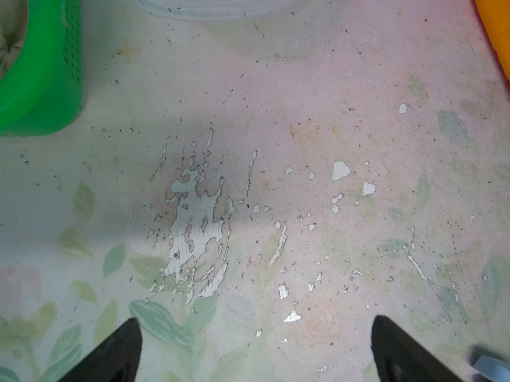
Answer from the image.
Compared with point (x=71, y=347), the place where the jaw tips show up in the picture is higher.
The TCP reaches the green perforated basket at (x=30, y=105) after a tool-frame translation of 114 millimeters to the left, 70 millimeters up and 67 millimeters forward.
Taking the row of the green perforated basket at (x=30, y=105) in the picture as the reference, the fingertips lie below it.
